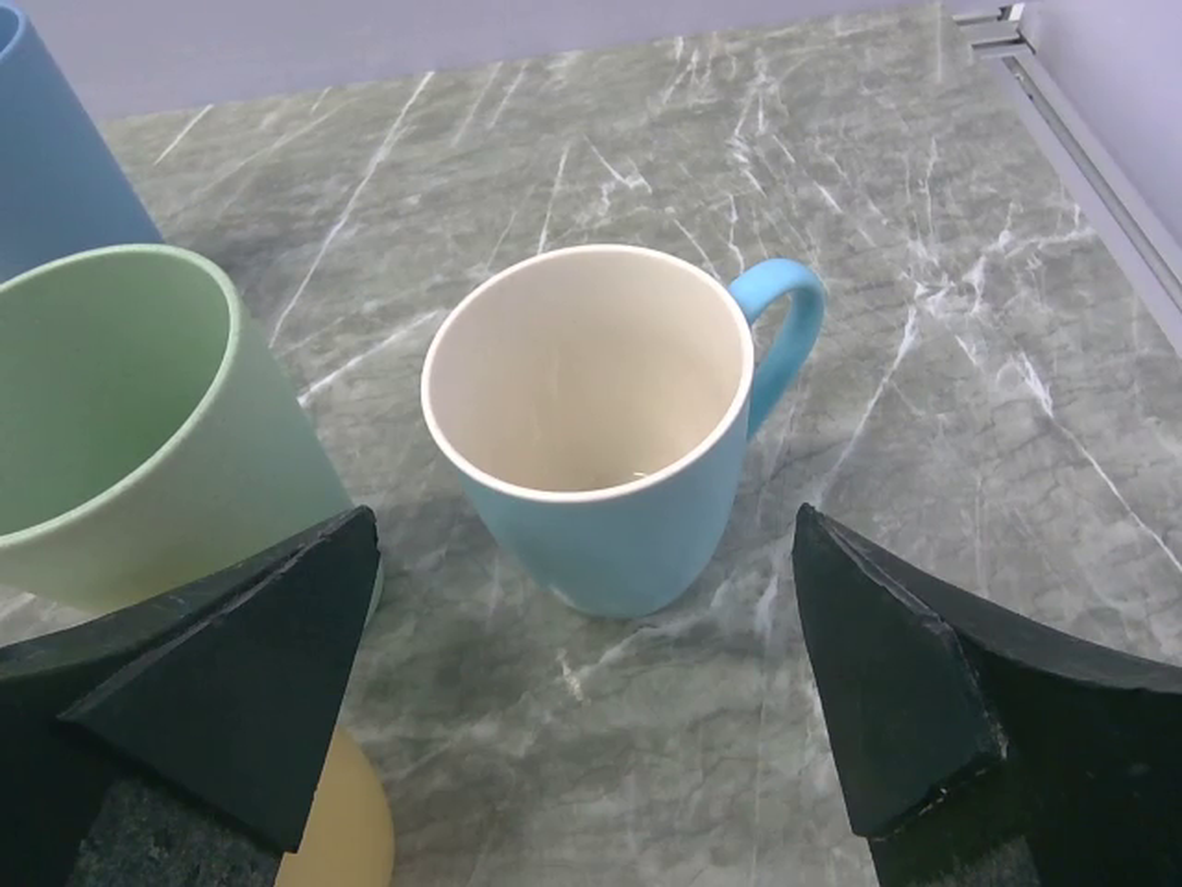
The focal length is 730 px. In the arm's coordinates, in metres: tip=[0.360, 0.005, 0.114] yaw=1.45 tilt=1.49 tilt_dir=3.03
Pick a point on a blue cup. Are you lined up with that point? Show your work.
Blue cup: pixel (597, 398)
Where the gripper would land, going straight down: (632, 685)
Offset right in the picture ≈ -0.005 m
Offset up in the picture ≈ 0.079 m
Picture right, in the arm's axes = (cos(yaw), sin(yaw)) = (cos(1.45), sin(1.45)) = (0.121, 0.993)
Picture up, in the arm's axes = (-sin(yaw), cos(yaw)) = (-0.993, 0.121)
Move = offset right × picture right + offset up × picture up = -0.005 × (0.121, 0.993) + 0.079 × (-0.993, 0.121) = (-0.079, 0.005) m
Goal = tip + move = (0.360, 0.005) + (-0.079, 0.005) = (0.281, 0.010) m
Length of the move = √((-0.079)² + 0.005²) = 0.079 m
Lined up (within 0.02 m)? 0.079 ≥ 0.02, so no
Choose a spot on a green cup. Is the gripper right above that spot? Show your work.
Green cup: pixel (161, 457)
Where the gripper would land, going straight down: (632, 685)
Offset right in the picture ≈ -0.082 m
Offset up in the picture ≈ 0.009 m
Picture right, in the arm's axes = (cos(yaw), sin(yaw)) = (cos(1.45), sin(1.45)) = (0.121, 0.993)
Picture up, in the arm's axes = (-sin(yaw), cos(yaw)) = (-0.993, 0.121)
Move = offset right × picture right + offset up × picture up = -0.082 × (0.121, 0.993) + 0.009 × (-0.993, 0.121) = (-0.019, -0.080) m
Goal = tip + move = (0.360, 0.005) + (-0.019, -0.080) = (0.341, -0.075) m
Length of the move = √((-0.019)² + (-0.080)²) = 0.082 m
Lined up (within 0.02 m)? 0.082 ≥ 0.02, so no
